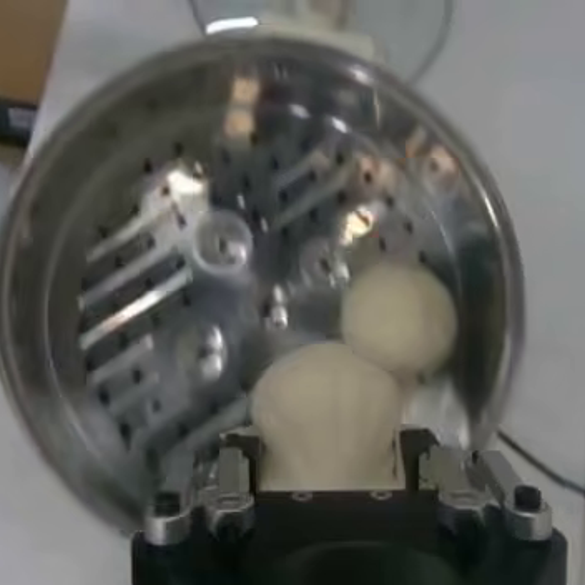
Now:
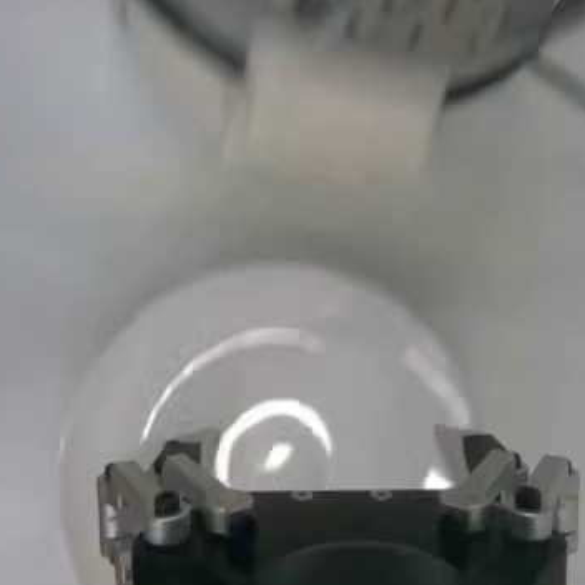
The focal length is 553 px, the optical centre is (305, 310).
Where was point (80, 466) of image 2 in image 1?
out of view
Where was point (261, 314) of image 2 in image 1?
out of view
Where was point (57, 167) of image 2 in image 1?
[38, 507]
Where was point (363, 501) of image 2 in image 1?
on the gripper
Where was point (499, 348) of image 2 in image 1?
out of view
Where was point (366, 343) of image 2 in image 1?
out of view
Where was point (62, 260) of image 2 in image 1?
out of view
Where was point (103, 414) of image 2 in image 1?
out of view
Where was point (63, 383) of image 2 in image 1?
out of view
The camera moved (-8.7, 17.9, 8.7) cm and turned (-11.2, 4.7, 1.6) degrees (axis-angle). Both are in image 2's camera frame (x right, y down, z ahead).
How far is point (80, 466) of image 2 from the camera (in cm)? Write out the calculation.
Same point in image 1: out of view, so can't triangulate
Estimated depth ≈ 38.1 cm
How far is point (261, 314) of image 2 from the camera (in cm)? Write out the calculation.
Same point in image 1: out of view, so can't triangulate
Estimated depth ≈ 39.9 cm
